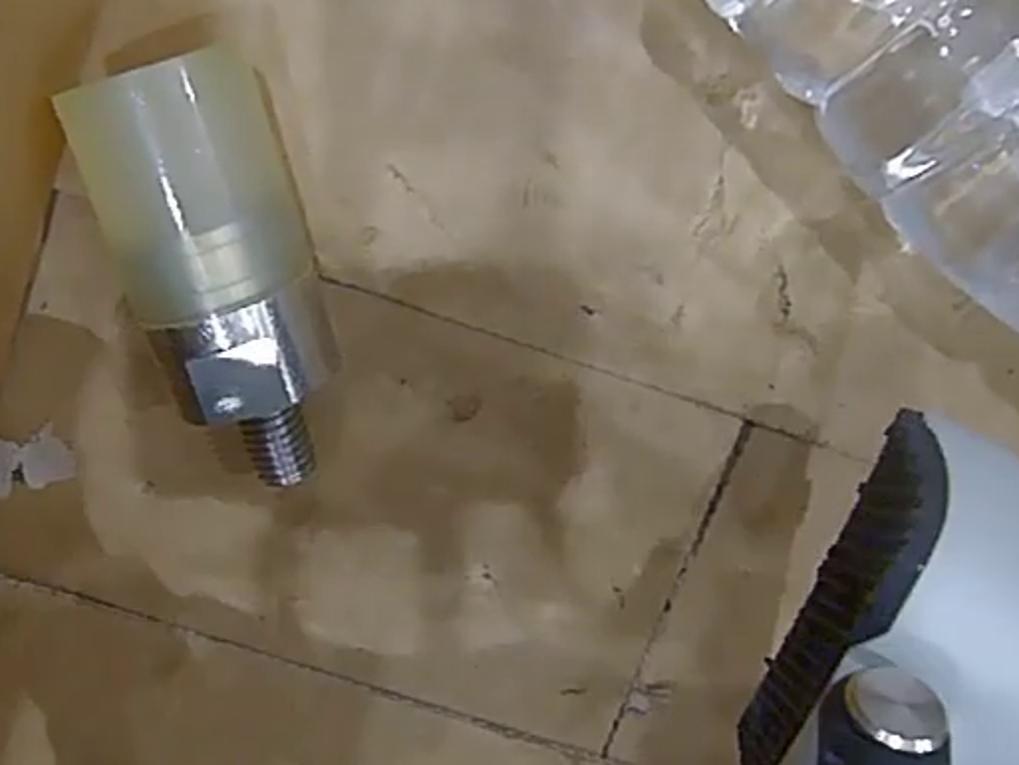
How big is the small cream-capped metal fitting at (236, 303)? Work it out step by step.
Actual size: about 5.9 cm
Edges: (146, 62), (302, 479)
Size in pixels = sqrt((302 - 146)^2 + (479 - 62)^2) = 445 px
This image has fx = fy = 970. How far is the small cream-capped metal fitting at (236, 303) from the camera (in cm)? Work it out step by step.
Depth = focal length * actual size / size in pixels = 970 * 5.9 / 445 = 12.9 cm
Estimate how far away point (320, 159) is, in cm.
13.7
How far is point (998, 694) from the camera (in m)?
0.077
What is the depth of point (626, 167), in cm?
13.4
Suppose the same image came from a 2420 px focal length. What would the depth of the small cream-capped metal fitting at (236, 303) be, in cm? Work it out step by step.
Depth = focal length * actual size / size in pixels = 2420 * 5.9 / 445 = 32.1 cm
